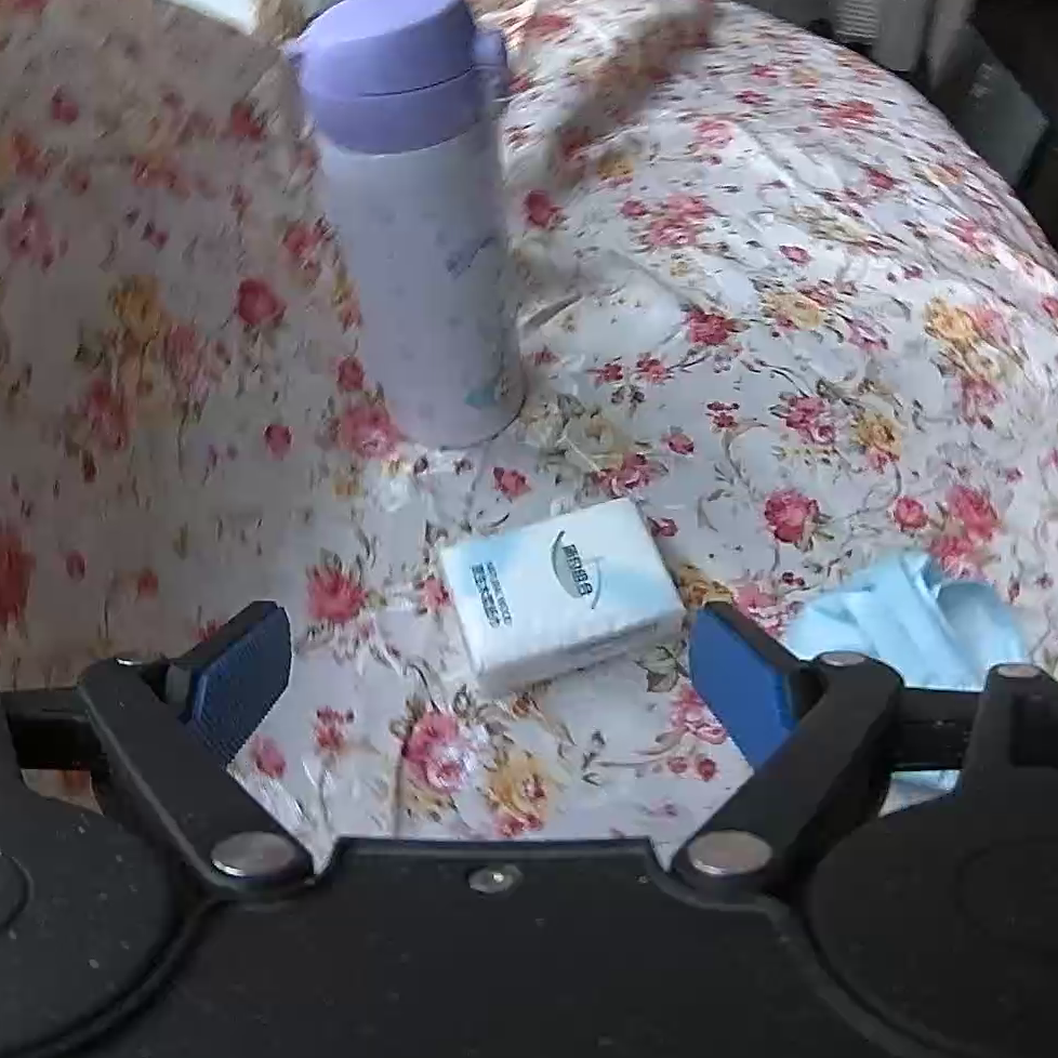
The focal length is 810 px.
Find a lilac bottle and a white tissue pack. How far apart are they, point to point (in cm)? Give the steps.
Lilac bottle: at (400, 77), depth ≈ 21.5 cm
White tissue pack: at (574, 590), depth ≈ 25.7 cm
Gap across the image ≈ 16.2 cm
Depth gap = 25.7 - 21.5 = 4.2 cm
Distance = sqrt(gap across the image^2 + depth gap^2) = sqrt(16.2^2 + 4.2^2) = 16.7 cm
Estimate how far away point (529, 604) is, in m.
0.26
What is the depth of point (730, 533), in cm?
29.8
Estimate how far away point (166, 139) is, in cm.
30.3
